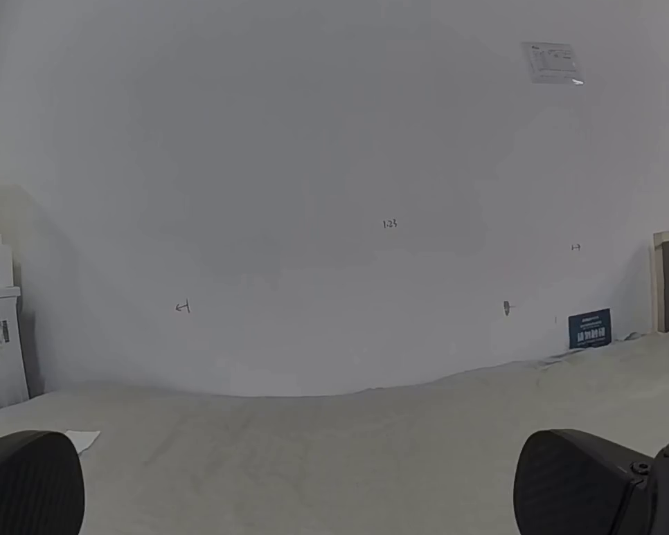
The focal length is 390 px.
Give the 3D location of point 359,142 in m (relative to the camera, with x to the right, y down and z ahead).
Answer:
(0.078, -0.369, 1.121)

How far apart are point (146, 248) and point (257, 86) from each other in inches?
24.47

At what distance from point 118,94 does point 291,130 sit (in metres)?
0.646

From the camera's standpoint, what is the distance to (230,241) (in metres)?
1.129

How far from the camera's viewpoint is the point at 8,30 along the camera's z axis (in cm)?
114.6

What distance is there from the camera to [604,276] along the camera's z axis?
1.109 m

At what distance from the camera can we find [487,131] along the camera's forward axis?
3.659 feet

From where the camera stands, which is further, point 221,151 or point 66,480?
point 221,151

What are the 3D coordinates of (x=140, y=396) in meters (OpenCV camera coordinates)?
(-0.555, 0.385, 1.013)

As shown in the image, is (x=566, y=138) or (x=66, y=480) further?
(x=566, y=138)

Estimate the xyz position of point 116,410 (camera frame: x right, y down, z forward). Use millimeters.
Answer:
(-559, 384, 878)

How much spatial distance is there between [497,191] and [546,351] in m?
0.521

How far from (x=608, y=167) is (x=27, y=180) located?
6.853ft

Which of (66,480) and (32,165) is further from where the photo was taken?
(32,165)

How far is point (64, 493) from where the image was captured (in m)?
0.070

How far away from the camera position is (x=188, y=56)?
3.701ft

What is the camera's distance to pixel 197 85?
112.9 cm

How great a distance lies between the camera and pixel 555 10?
1.104m

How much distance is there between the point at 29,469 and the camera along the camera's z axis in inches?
2.39

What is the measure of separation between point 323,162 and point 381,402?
2.246 feet

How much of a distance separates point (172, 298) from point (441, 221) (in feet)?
2.761
